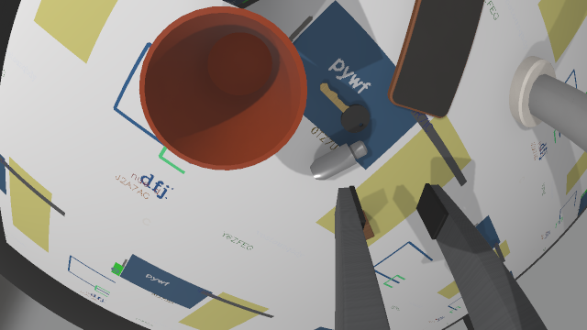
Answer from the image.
Question: Can you tell how far the plug at (x=337, y=160) is from the camera?
Answer: It's roughly 224 mm from the lens.

Question: Would you say the cup at (x=223, y=88) sits under 100 mm away from the camera?
Answer: No.

Question: What's the camera's distance to point (x=390, y=219)?
Answer: About 300 mm from the camera.

Question: Tell me how far it is between the phone at (x=435, y=55) and the plug at (x=337, y=160).
Answer: 131 mm or so.

Question: What distance is the key at (x=348, y=113) from the camera at?
Answer: Its depth is about 219 mm.

